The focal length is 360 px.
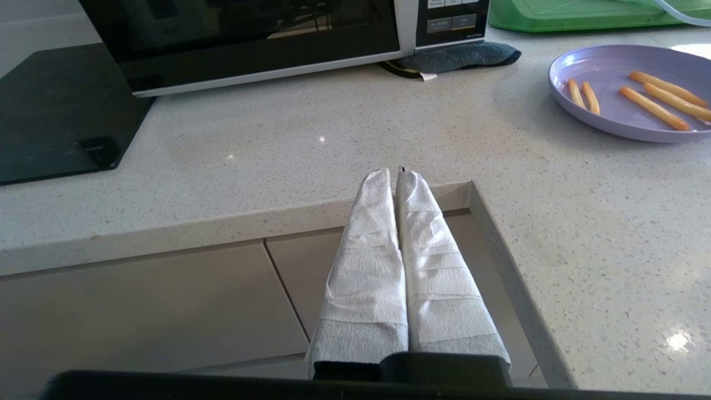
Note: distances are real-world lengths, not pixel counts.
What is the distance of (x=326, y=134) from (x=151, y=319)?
0.961ft

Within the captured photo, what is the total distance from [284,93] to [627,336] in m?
0.451

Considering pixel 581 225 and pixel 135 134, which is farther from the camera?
pixel 135 134

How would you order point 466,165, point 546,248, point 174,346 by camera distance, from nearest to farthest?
point 546,248 < point 466,165 < point 174,346

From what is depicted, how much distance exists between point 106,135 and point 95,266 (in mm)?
199

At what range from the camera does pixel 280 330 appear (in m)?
0.462

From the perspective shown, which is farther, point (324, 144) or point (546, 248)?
point (324, 144)

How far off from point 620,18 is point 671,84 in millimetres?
194

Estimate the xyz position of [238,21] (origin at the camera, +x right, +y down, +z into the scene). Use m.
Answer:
(-0.144, -0.217, 0.432)

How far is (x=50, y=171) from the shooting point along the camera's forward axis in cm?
41.6

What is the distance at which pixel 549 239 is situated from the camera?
0.951 feet

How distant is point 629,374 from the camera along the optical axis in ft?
0.709

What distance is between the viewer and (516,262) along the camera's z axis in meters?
0.278

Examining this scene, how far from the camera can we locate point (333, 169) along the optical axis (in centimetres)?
37.4

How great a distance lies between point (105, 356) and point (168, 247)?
227 mm

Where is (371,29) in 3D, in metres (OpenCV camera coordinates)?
(0.020, -0.223, 0.464)

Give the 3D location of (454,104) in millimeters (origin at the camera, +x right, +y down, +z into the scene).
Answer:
(120, -118, 439)

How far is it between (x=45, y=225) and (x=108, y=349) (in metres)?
0.177

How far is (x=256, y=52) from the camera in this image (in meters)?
0.460

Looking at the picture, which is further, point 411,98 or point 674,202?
point 411,98

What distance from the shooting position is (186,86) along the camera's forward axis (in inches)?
18.60

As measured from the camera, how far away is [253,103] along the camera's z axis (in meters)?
0.483

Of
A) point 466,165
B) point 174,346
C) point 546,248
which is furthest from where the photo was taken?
point 174,346
